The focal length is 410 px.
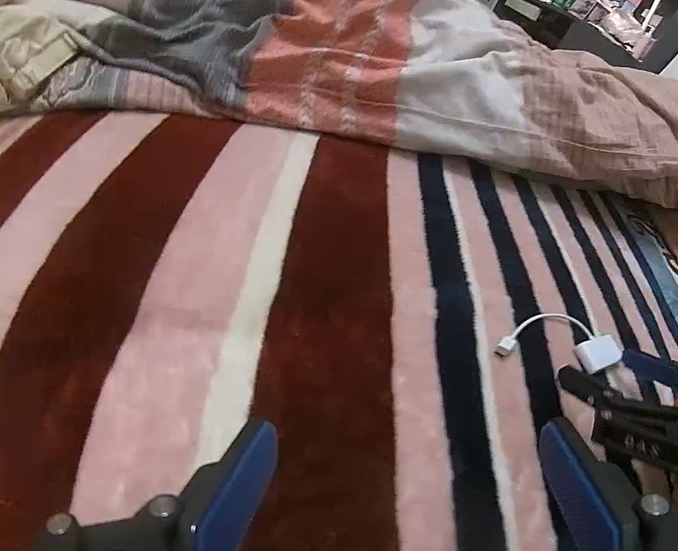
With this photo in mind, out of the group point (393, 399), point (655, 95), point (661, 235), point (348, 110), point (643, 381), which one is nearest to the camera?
point (393, 399)

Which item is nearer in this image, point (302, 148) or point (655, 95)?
point (302, 148)

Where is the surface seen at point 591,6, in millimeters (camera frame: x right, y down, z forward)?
(924, -1116, 1110)

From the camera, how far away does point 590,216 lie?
489 millimetres

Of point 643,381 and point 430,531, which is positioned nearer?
point 430,531

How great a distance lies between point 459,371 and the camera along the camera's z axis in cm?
23.8

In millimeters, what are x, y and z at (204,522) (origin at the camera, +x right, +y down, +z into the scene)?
(-30, 49, 69)

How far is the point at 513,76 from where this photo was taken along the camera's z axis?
40.9cm

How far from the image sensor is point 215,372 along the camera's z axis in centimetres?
19.4

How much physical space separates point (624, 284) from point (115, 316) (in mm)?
497

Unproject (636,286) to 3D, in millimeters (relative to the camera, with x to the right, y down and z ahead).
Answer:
(361, 5, 399)

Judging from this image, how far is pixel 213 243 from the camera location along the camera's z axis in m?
0.250

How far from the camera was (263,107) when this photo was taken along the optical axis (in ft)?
1.209

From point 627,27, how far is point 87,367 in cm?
183.9

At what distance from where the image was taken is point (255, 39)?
1.135 ft

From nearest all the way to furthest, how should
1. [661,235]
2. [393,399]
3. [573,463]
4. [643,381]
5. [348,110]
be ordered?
1. [573,463]
2. [393,399]
3. [643,381]
4. [348,110]
5. [661,235]

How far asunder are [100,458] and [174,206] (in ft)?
0.562

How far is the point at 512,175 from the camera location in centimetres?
48.4

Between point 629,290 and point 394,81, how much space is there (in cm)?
35.6

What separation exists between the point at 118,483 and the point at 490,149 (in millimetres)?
443

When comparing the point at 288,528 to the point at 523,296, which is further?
the point at 523,296

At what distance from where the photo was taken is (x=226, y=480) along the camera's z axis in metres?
0.084

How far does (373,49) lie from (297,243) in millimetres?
243
